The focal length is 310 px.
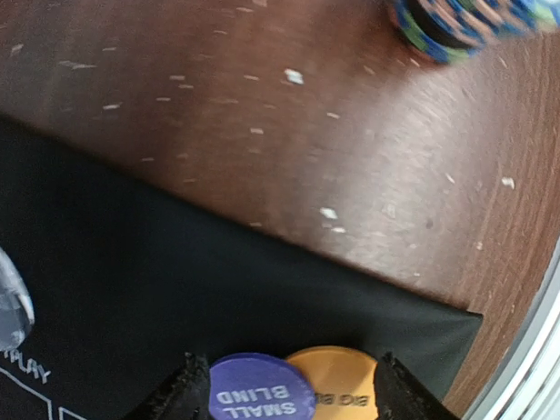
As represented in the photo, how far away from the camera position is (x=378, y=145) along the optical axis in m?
0.105

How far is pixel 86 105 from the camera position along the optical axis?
0.099 metres

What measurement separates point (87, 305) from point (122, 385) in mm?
40

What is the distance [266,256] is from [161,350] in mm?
57

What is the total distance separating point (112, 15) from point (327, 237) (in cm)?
12.5

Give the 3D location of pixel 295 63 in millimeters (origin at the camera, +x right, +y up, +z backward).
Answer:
(5, 52, -101)

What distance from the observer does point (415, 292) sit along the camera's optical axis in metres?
0.113

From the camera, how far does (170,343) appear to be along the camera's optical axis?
0.104 m

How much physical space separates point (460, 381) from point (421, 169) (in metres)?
0.111

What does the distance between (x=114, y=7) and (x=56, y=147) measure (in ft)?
0.201

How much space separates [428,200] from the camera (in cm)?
10.8

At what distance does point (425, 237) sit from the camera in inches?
4.33

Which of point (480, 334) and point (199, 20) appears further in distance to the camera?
point (480, 334)

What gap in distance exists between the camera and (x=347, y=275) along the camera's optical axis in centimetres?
10.2

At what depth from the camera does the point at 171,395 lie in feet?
0.217

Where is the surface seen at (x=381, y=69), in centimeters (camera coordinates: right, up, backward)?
(3.7, 5.3, -10.2)

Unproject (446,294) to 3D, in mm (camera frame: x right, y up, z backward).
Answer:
(71, -36, -113)

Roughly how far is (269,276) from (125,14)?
0.117 m

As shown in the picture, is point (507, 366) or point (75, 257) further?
point (507, 366)

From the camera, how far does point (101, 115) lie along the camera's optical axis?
10.0 centimetres
